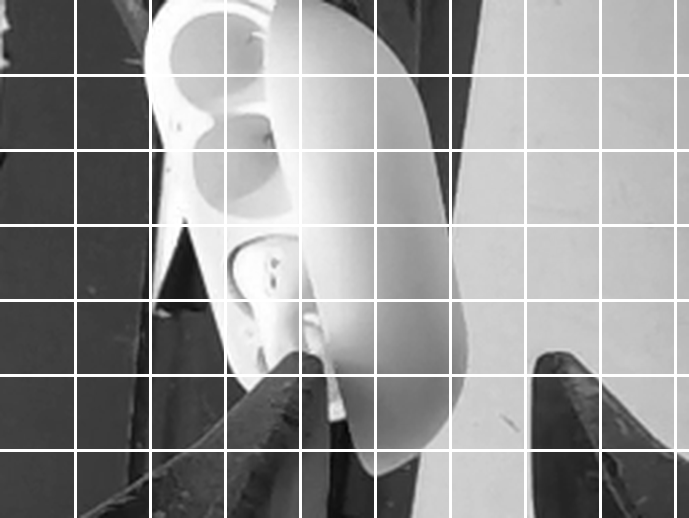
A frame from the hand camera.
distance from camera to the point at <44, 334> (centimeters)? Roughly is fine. approximately 38 cm
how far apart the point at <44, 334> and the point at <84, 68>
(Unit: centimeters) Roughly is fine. approximately 9 cm
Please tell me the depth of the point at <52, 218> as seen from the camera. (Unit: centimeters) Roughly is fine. approximately 38 cm
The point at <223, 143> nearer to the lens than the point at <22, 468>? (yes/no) yes
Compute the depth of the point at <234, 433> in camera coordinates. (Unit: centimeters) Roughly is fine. approximately 11 cm
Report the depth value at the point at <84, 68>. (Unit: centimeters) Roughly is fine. approximately 36 cm
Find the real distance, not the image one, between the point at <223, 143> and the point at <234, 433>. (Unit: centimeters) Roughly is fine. approximately 5 cm
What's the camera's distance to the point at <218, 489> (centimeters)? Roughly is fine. approximately 10 cm
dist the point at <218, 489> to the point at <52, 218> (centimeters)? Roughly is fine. approximately 29 cm
